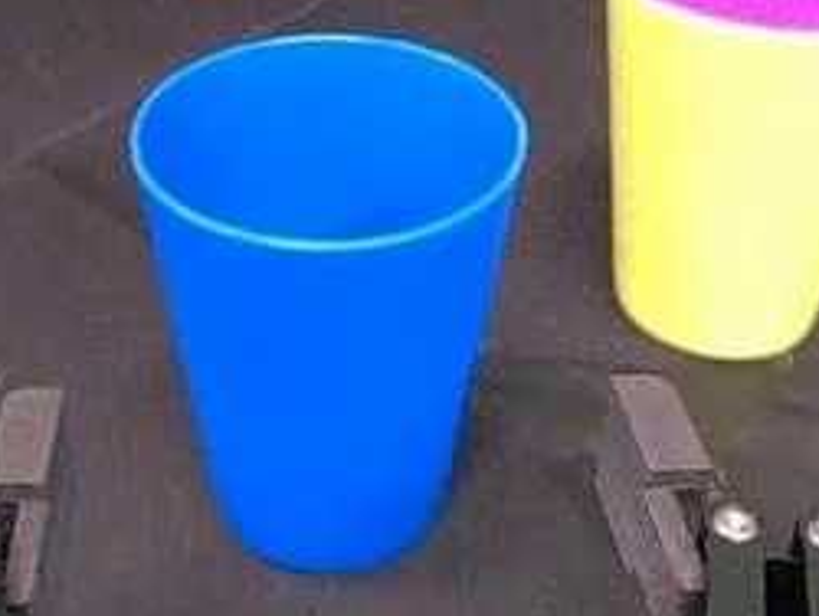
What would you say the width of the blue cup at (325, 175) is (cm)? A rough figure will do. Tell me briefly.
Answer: Around 5 centimeters, I'd say.
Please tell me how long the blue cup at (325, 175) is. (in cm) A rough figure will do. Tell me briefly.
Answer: Around 9 centimeters, longest side.
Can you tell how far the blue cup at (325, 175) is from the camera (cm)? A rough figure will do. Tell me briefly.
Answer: Maybe 24 centimeters.
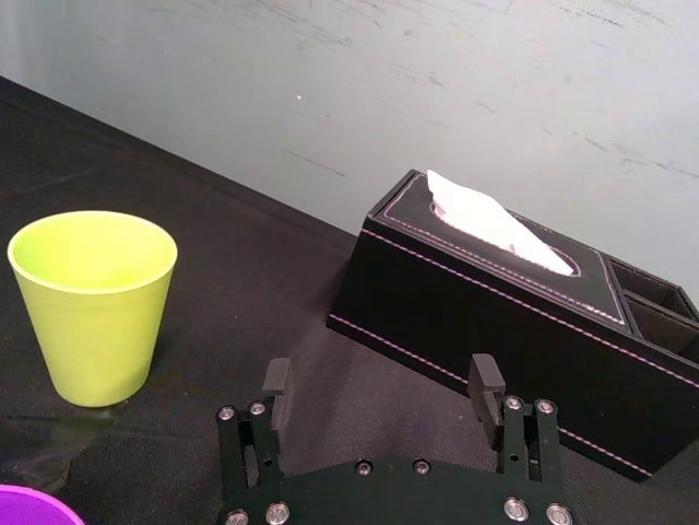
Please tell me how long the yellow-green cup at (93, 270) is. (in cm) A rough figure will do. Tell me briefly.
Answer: Around 9 centimeters, longest side.
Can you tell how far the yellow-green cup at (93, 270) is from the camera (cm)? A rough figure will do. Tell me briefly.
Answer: Maybe 21 centimeters.
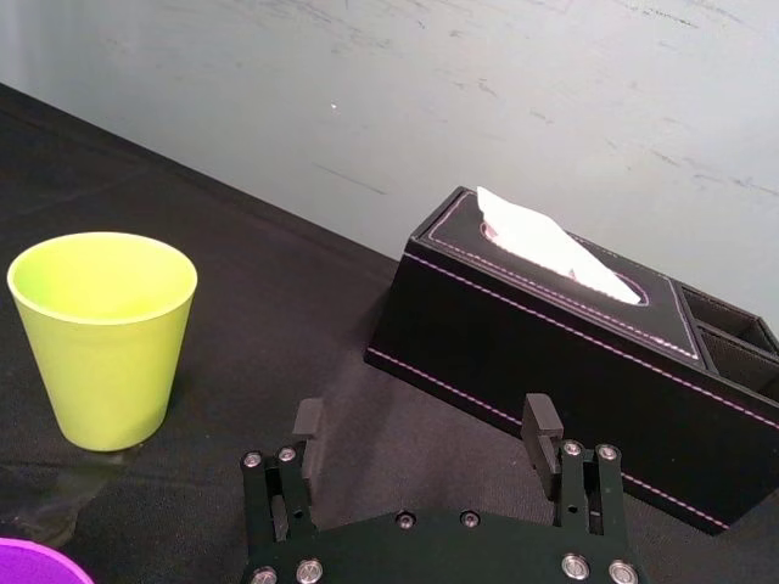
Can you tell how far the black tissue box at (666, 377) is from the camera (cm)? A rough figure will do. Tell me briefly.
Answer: Maybe 25 centimeters.
